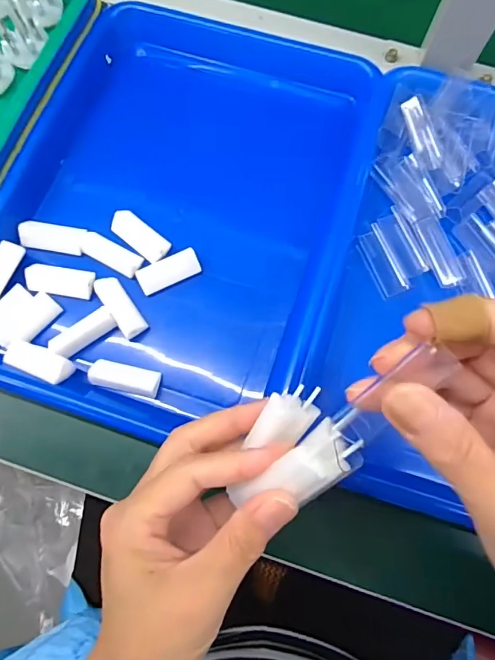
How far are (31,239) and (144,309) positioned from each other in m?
0.102

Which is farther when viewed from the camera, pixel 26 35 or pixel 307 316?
pixel 26 35

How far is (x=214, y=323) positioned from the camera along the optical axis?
1.098 ft

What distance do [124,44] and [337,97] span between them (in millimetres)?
188

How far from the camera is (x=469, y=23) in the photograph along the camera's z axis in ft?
1.057

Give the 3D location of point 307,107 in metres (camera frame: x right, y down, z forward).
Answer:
(0.051, -0.187, 0.369)

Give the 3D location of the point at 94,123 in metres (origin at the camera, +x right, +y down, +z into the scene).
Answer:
(-0.129, -0.175, 0.371)

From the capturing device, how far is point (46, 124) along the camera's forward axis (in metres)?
0.349

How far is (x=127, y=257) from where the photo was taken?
33.1 centimetres

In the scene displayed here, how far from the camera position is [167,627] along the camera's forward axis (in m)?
0.194

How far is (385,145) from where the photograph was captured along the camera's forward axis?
351 millimetres

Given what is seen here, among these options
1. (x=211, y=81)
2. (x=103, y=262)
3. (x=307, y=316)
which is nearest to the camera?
(x=307, y=316)

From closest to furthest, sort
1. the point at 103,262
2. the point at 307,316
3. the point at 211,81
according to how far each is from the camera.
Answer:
the point at 307,316 < the point at 103,262 < the point at 211,81

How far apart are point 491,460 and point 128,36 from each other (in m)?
0.413

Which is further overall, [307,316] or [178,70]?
[178,70]

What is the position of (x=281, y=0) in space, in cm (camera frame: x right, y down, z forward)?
(9.3, -90.7, 120.2)

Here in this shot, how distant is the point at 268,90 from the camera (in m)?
0.378

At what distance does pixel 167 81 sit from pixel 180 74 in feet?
0.044

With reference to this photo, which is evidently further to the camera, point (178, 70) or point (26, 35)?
point (178, 70)

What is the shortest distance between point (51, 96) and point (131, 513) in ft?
1.068

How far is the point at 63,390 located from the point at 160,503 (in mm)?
127

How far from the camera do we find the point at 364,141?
0.339 meters
